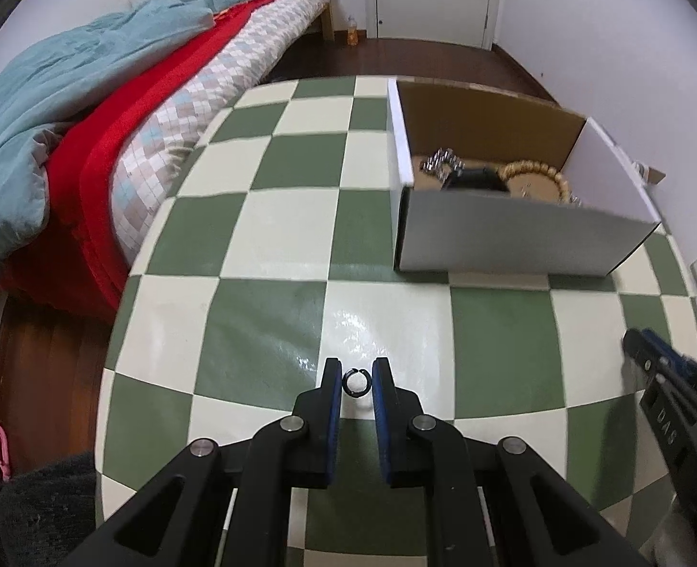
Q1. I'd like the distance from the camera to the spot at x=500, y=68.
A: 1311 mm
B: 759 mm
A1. A

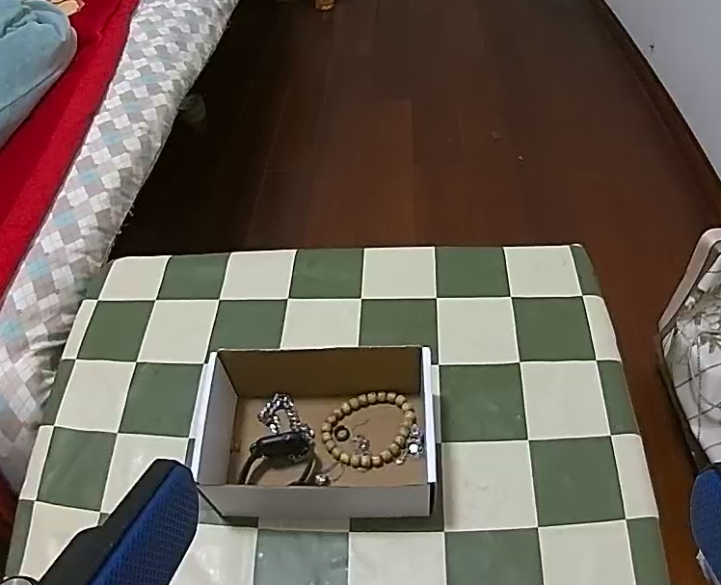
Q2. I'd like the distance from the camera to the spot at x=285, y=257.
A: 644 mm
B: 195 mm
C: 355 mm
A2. A

